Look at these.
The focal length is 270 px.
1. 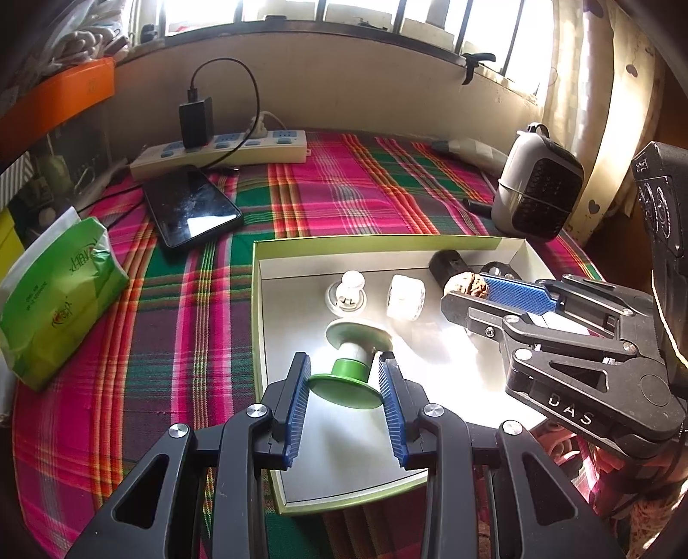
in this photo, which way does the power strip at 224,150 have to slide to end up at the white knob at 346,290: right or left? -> Right.
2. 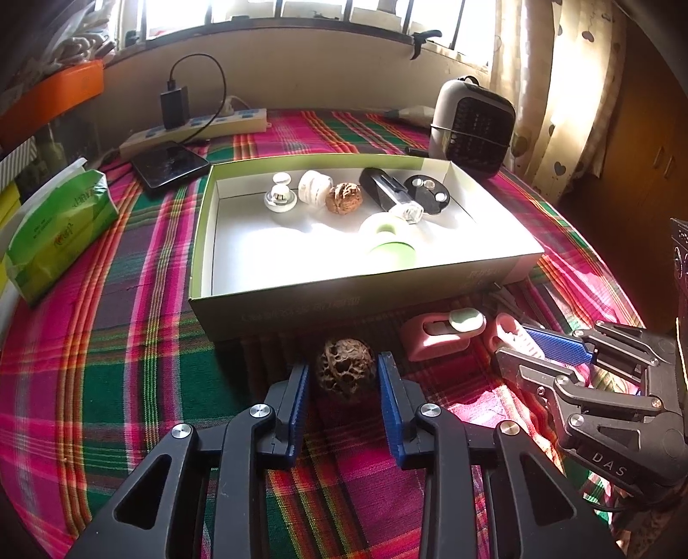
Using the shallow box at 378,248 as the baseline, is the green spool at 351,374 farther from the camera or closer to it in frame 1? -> Closer.
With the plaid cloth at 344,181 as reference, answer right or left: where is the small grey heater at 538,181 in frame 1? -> Right.
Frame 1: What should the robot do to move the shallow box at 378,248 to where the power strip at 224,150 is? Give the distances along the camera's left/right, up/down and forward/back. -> 17.5 centimeters left, 14.8 centimeters up, 9.5 centimeters forward.
